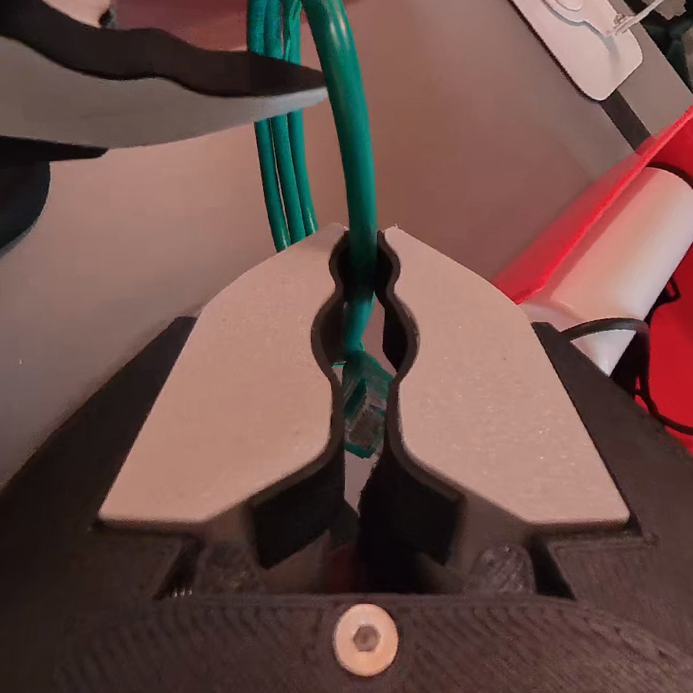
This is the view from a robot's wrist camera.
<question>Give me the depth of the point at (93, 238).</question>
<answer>23.5 centimeters.</answer>
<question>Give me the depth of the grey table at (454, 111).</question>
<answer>36.8 centimeters.</answer>
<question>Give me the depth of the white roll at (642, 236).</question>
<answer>31.2 centimeters.</answer>
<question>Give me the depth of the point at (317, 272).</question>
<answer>10.7 centimeters.</answer>
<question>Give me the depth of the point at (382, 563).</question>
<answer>24.8 centimeters.</answer>
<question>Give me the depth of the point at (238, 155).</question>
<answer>27.7 centimeters.</answer>
